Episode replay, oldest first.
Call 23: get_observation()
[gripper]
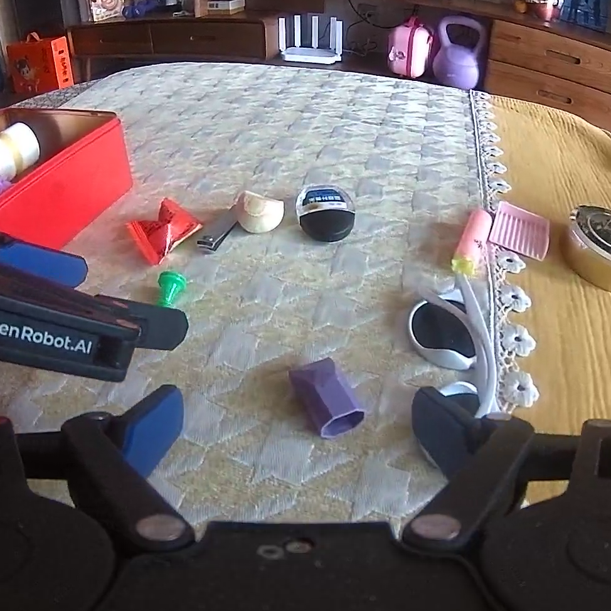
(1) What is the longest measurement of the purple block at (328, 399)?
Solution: 3.5 centimetres.
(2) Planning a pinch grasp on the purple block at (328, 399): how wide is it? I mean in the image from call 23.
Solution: 2.3 centimetres.
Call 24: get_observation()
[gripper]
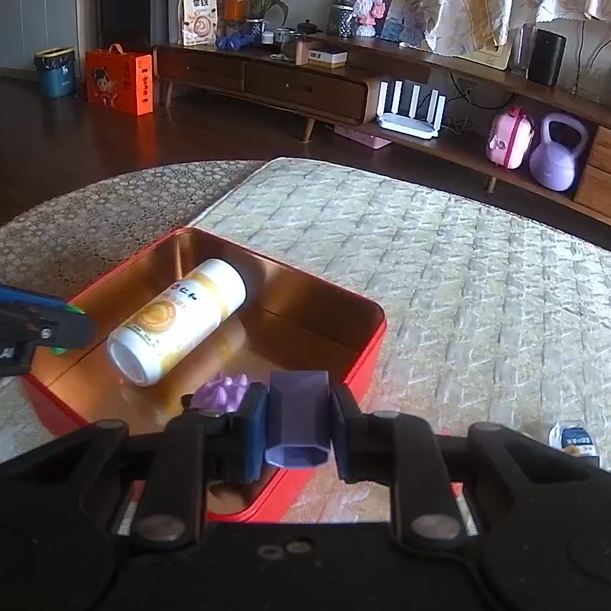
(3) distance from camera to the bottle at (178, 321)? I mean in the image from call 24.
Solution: 29.9 centimetres.
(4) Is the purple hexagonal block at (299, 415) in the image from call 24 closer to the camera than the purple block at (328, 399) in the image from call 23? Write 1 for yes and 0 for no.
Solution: 1
